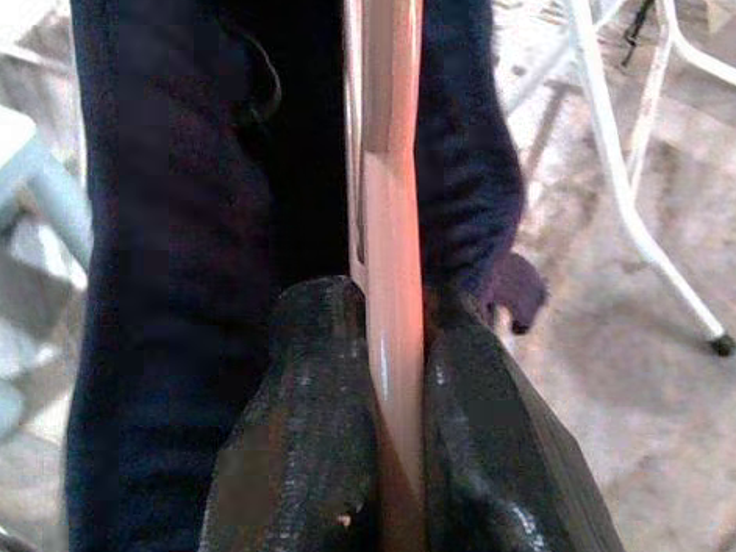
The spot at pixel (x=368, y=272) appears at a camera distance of 8 cm.
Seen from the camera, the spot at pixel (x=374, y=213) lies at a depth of 8 cm.
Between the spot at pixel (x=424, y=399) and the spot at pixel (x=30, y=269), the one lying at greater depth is the spot at pixel (x=30, y=269).
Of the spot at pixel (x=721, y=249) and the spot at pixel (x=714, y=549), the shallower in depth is the spot at pixel (x=714, y=549).
